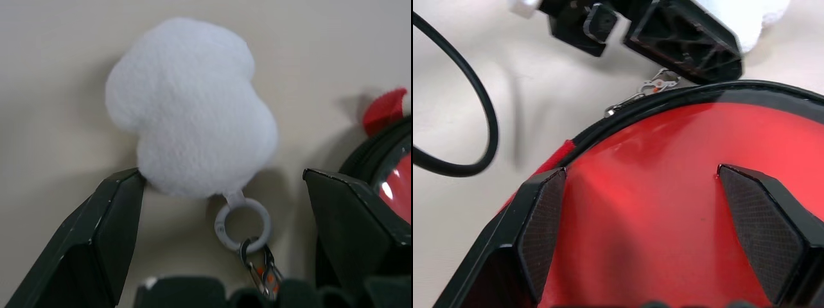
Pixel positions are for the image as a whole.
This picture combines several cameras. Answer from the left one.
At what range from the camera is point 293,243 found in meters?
0.108

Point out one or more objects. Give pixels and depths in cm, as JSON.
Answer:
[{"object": "white pompom", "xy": [193, 105], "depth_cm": 7.8}]

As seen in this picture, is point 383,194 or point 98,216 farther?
point 383,194

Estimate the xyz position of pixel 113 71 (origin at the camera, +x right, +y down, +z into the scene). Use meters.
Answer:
(-0.032, -0.029, 0.087)

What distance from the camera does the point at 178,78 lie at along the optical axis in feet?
0.261

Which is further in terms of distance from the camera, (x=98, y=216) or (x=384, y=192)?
(x=384, y=192)

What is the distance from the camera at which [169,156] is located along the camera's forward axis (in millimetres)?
80

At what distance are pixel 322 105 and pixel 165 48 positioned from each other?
0.294 ft

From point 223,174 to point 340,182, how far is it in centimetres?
3.6

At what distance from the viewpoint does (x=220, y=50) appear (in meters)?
0.090

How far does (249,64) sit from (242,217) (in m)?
0.063

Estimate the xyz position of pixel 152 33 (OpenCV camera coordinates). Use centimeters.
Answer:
(-1.8, -4.2, 8.7)

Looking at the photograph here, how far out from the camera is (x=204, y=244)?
105 millimetres

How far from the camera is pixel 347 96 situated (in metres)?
0.135

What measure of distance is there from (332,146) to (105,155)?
0.349ft

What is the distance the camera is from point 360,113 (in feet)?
0.433

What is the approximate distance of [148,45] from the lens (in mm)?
84
